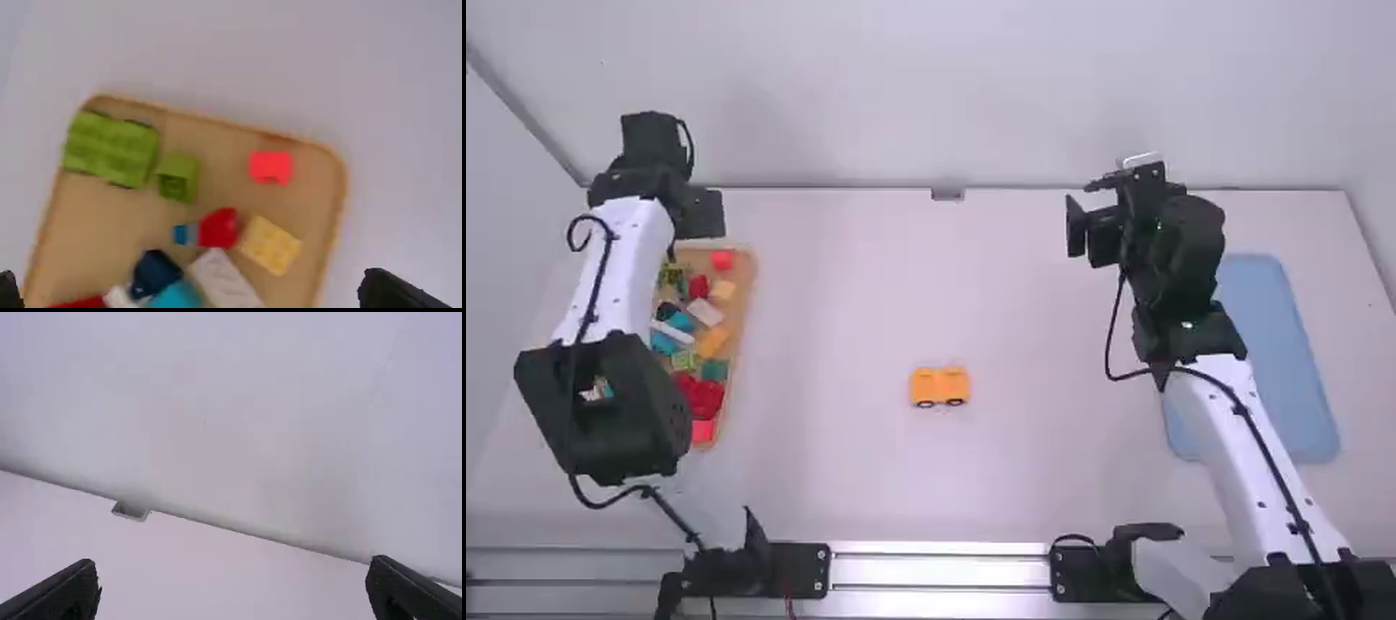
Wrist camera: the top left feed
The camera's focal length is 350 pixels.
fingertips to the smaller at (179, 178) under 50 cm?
yep
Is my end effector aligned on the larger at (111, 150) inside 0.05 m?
nope
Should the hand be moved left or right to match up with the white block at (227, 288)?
right
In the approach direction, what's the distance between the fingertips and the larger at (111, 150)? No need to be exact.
roughly 9 in
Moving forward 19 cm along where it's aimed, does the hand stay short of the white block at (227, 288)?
nope
